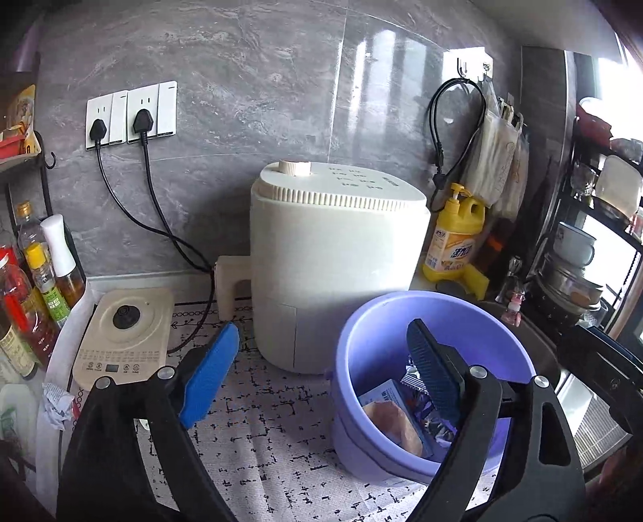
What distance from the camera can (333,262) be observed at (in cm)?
22.9

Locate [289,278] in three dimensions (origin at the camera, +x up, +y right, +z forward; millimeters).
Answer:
(-21, -31, 241)

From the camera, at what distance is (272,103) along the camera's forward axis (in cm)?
33.2

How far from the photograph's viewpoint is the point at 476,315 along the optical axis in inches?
8.92

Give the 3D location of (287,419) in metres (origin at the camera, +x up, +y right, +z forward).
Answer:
(-0.204, -0.042, 0.262)

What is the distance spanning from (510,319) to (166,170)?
70.7 centimetres

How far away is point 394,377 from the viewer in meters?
0.28

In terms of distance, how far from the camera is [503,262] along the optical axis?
0.55 meters

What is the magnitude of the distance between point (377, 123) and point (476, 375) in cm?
44.6

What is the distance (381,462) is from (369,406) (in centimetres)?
9.7

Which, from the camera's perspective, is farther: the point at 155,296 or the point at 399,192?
the point at 155,296

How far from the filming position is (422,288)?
542 mm

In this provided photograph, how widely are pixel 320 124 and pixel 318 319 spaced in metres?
0.31

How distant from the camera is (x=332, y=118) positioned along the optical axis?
375mm

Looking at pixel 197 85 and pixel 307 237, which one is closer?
pixel 307 237

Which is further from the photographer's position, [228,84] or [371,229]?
[228,84]

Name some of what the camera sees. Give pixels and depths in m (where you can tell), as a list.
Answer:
- bucket (354,442): 0.126 m
- cream induction cooker (121,333): 0.287 m
- foil wrapper (426,418): 0.204 m
- cream air fryer (338,261): 0.229 m
- crumpled wrapper (54,406)

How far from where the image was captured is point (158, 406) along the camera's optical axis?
0.05 meters
